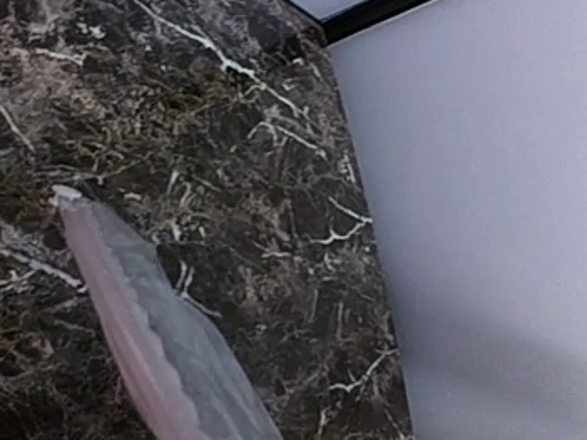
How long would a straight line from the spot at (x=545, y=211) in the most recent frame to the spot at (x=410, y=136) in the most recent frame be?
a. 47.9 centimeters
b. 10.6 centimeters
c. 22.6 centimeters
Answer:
c
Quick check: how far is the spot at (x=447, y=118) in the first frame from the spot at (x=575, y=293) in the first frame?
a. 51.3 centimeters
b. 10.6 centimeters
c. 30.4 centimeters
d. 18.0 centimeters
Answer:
c
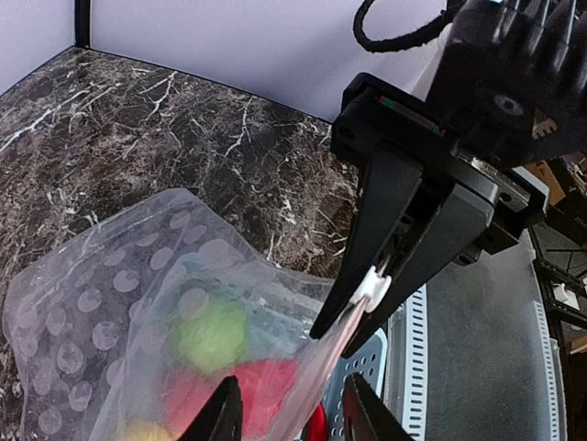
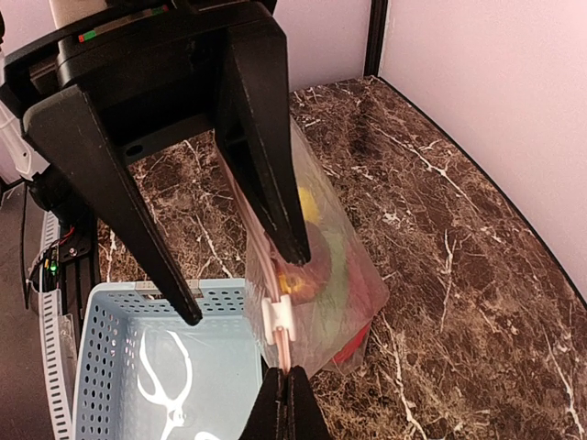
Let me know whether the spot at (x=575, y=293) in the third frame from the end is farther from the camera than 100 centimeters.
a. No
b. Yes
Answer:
a
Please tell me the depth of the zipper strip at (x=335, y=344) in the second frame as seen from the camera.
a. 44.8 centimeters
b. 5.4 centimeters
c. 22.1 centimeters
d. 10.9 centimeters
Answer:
d
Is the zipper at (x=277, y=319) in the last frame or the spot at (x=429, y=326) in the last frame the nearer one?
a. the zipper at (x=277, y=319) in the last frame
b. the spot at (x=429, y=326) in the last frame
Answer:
a
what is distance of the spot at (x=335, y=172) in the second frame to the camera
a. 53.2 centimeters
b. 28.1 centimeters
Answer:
a
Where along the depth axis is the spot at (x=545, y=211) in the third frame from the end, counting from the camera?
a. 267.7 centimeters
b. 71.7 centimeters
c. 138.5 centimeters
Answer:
b
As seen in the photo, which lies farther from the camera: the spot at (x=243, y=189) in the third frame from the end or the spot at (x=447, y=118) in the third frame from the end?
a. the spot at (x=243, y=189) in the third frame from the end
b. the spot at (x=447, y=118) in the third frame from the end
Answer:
b
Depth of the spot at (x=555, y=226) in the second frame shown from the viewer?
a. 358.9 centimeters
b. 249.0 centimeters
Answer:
b
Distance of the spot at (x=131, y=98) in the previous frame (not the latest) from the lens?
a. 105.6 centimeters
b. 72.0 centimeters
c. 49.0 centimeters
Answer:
c
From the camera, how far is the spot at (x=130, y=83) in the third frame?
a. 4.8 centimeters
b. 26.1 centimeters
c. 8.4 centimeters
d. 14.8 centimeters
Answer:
c
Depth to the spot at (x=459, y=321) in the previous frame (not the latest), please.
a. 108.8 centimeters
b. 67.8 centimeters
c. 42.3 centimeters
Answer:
c
